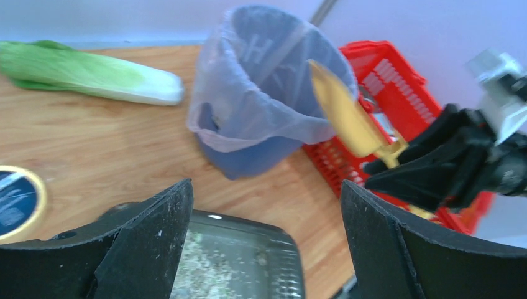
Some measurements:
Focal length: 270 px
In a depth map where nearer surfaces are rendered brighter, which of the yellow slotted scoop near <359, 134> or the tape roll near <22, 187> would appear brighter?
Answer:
the yellow slotted scoop
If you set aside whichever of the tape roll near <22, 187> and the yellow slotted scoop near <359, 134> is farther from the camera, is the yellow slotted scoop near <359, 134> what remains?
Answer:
yes
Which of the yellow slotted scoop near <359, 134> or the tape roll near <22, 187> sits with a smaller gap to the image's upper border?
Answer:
the yellow slotted scoop
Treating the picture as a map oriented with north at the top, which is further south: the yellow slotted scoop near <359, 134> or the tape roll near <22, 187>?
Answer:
the tape roll
